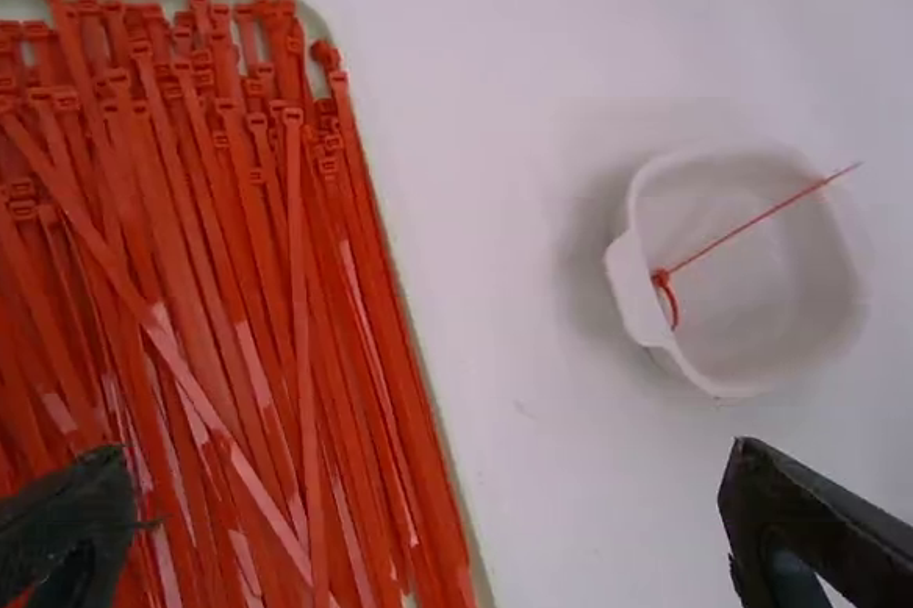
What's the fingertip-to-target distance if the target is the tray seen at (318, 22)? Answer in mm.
281 mm
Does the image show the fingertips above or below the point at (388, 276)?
below
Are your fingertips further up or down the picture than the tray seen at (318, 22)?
down
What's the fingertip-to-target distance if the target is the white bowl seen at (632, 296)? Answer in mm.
244 mm
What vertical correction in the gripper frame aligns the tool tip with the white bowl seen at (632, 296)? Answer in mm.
down by 86 mm
